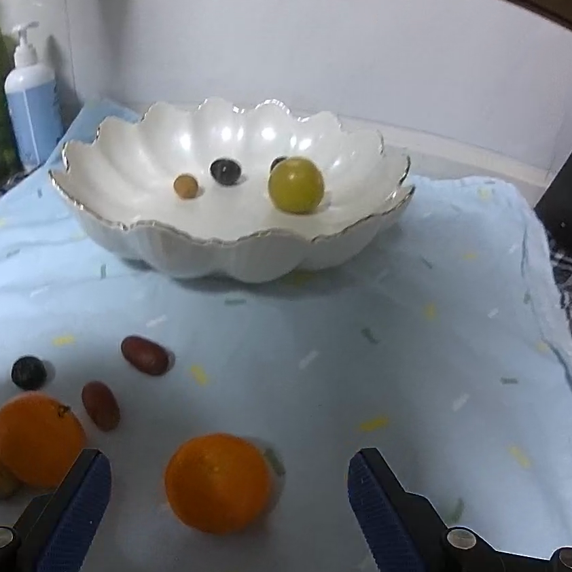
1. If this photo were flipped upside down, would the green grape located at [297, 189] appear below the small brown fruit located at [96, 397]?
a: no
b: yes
b
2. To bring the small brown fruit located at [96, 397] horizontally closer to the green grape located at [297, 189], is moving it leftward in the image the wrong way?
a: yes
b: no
a
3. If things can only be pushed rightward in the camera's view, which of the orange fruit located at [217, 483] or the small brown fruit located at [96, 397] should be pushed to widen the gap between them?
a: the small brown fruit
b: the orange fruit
b
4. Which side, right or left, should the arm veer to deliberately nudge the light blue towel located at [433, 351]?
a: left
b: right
b
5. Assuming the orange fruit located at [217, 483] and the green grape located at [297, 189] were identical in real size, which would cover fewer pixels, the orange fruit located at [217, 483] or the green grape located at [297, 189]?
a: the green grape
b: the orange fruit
a
